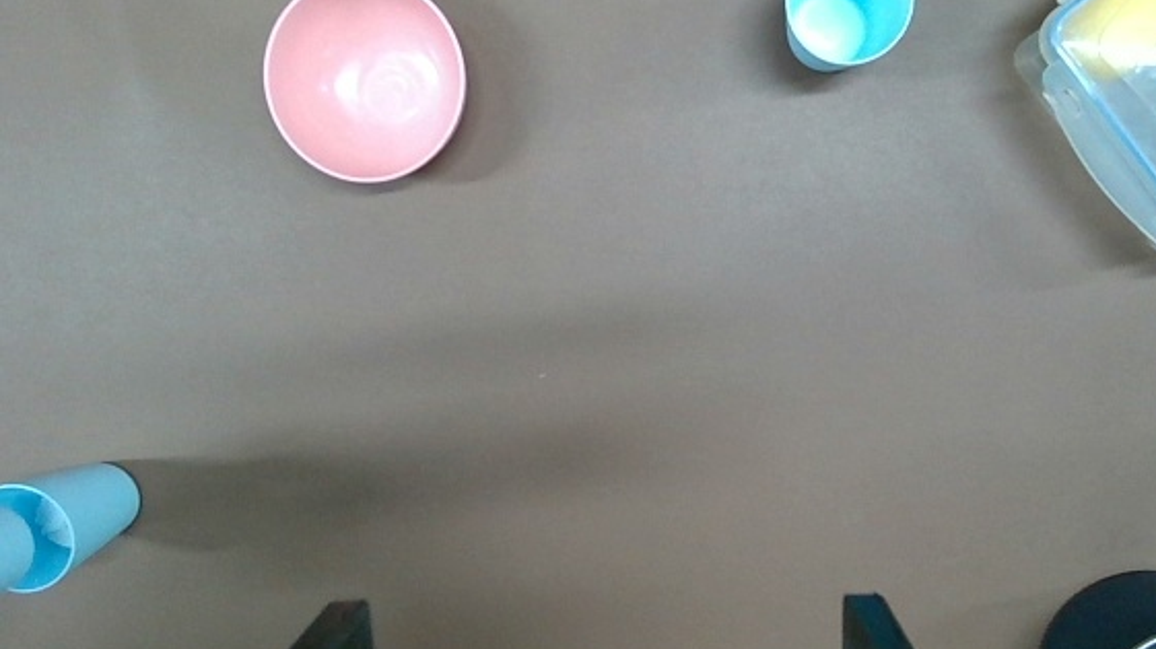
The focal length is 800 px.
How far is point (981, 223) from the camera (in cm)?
56.6
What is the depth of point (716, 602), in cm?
61.0
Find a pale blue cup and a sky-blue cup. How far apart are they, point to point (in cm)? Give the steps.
Pale blue cup: pixel (75, 509), depth: about 53.5 cm
Sky-blue cup: pixel (850, 3), depth: about 54.6 cm
Offset in the image plane: about 63.1 cm
Depth offset = 54.6 - 53.5 = 1.1 cm
Distance = sqrt(offset in the image plane^2 + depth offset^2) = sqrt(63.1^2 + 1.1^2) = 63.1 cm
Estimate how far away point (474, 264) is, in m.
0.58
